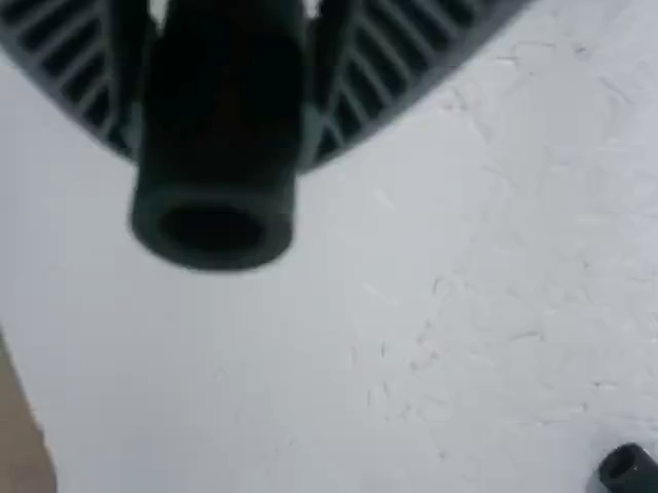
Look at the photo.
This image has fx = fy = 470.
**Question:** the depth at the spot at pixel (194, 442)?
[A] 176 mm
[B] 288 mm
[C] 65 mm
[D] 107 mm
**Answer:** B

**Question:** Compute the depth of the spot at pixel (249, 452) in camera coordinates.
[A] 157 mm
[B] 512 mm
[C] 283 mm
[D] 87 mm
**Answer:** C

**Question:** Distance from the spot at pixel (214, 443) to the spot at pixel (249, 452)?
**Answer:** 23 mm

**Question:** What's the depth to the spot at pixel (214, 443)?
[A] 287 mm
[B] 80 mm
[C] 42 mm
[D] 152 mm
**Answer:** A

